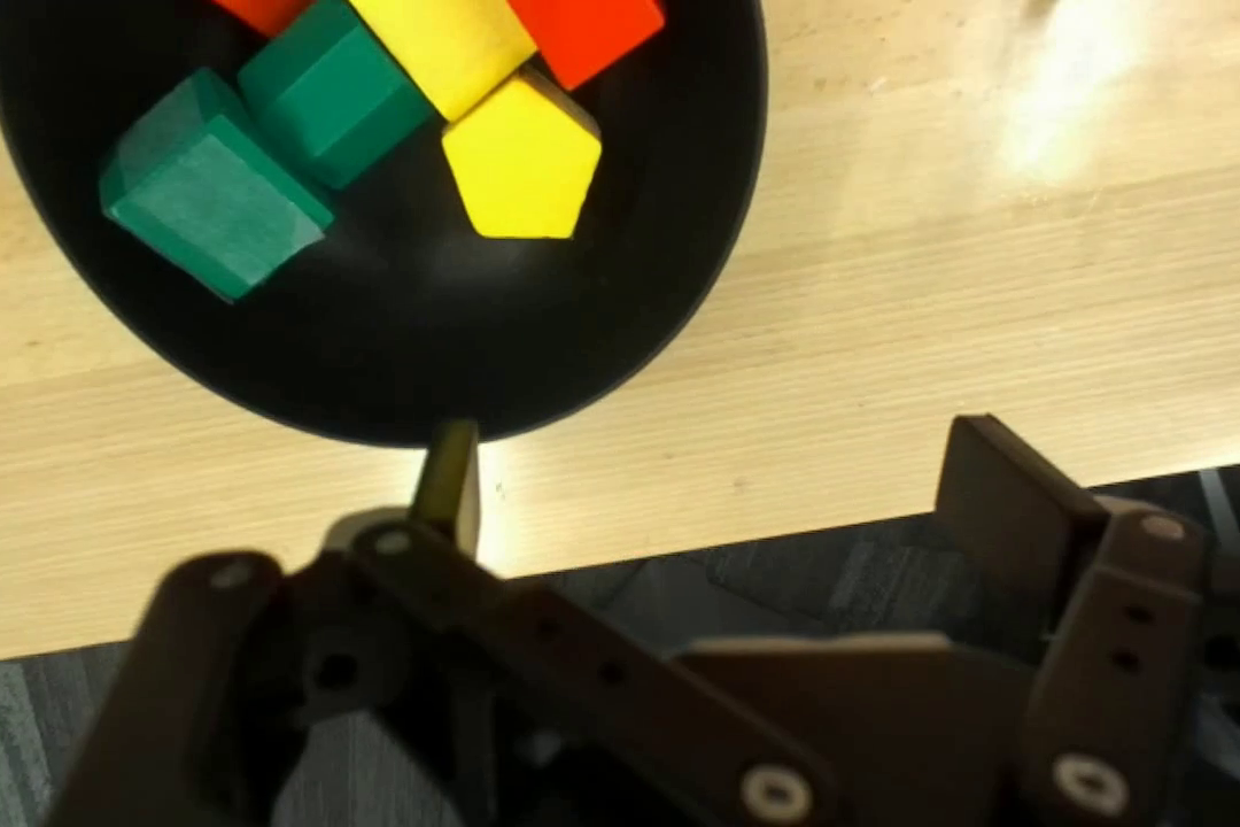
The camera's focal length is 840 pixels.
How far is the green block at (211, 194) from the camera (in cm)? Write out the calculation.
Real size ≈ 3.9 cm
Opposite edges: (148, 246), (265, 150)
Size in pixels = √((265 - 148)² + (246 - 150)²) = 151 px
Depth = focal length × real size / size in pixels = 840 × 3.9 / 151 = 21.7 cm
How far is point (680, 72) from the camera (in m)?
0.225
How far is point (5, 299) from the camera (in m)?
0.283
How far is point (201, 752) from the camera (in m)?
0.078
